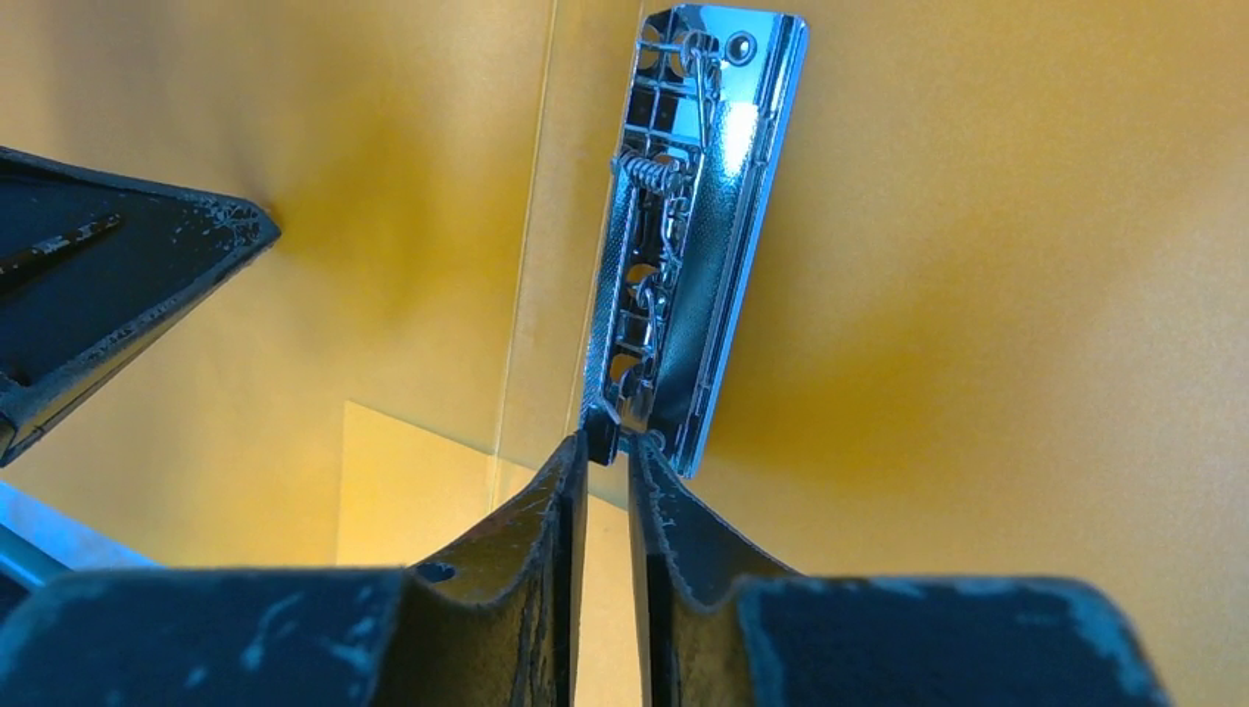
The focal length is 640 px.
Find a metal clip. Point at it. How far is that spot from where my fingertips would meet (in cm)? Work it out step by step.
Where the fingertips would meet: pixel (608, 446), depth ≈ 14.9 cm
Metal clip: pixel (718, 58), depth ≈ 11.9 cm
Forward = object depth − fingertip depth = 11.9 − 14.9 = -3.0 cm
Right of the fingertips ≈ 2.1 cm
Down from the fingertips ≈ -7.7 cm
Distance = √(forward² + right² + down²) = √((-3.0)² + 2.1² + (-7.7)²) = 8.5 cm
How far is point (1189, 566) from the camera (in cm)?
12.3
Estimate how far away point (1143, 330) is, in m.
0.11
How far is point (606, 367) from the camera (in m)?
0.14
